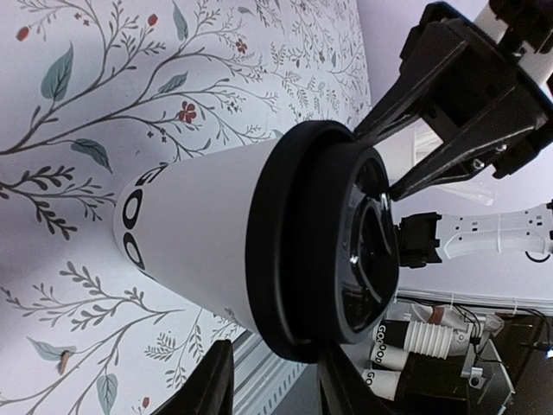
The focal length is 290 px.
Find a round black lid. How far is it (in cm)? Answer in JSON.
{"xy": [323, 264], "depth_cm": 7.2}
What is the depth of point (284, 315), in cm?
7.4
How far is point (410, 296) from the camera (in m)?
0.707
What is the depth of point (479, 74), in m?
0.116
